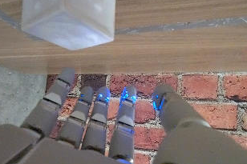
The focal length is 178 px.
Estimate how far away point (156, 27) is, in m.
0.24
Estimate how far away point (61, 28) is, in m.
0.13
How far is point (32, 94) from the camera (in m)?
0.61
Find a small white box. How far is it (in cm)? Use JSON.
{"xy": [68, 0], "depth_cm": 11.2}
